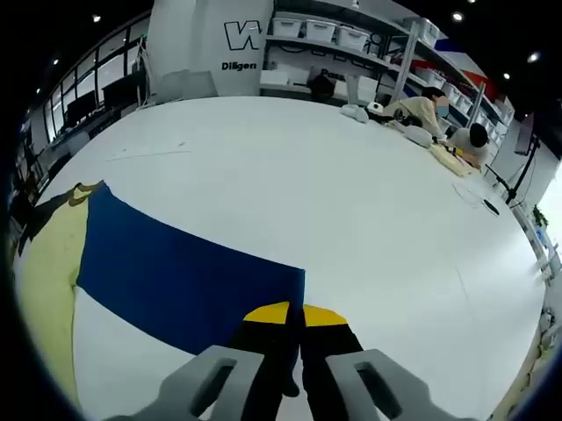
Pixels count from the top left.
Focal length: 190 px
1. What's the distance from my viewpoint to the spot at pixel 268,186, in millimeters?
Around 256 millimeters.
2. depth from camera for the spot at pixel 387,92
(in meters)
Roughly 1.66 meters.
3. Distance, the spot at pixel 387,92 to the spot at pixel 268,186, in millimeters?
Best guess: 2411 millimeters.
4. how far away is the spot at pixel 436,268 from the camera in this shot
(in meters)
It's 0.19 meters away.
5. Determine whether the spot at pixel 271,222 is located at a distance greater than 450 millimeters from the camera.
no
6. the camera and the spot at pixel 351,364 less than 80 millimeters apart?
yes
